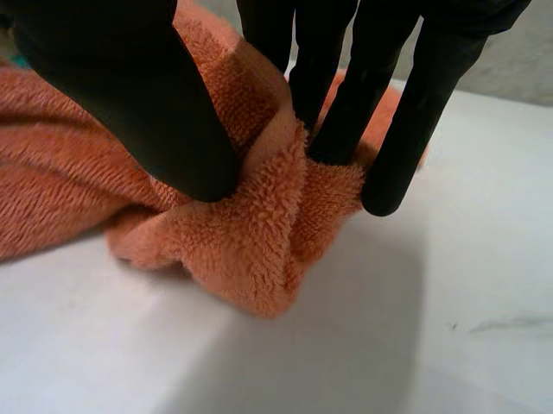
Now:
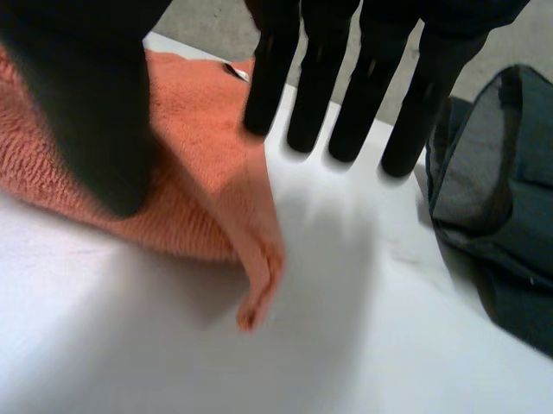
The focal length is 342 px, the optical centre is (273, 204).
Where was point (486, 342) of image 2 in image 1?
out of view
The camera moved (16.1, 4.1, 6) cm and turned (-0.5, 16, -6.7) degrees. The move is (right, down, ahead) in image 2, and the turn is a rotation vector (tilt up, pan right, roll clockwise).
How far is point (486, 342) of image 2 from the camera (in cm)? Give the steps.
In image 1: out of view, so can't triangulate
Depth ≈ 16.8 cm
